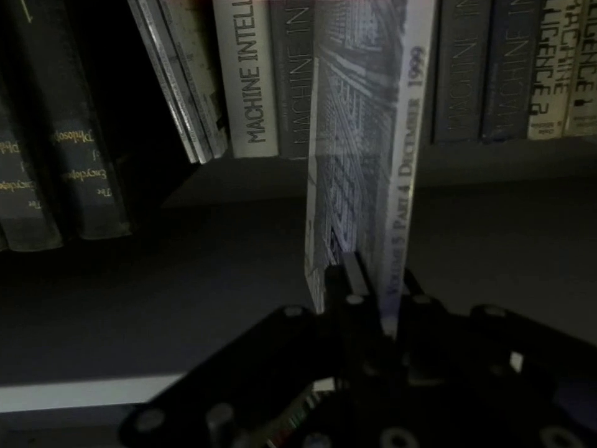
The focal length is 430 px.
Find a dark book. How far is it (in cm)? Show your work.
Location: (507, 17)
Edges: (487, 68), (532, 72)
Apparent span = √((532 − 487)² + (72 − 68)²) = 45 px
True span ≈ 3.6 cm
Depth = focal length × true span / apparent span = 430 × 3.6 / 45 = 34.4 cm
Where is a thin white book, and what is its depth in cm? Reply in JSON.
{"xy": [372, 56], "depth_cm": 12.3}
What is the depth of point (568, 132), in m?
0.35
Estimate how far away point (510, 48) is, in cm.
32.6
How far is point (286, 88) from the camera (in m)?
0.34
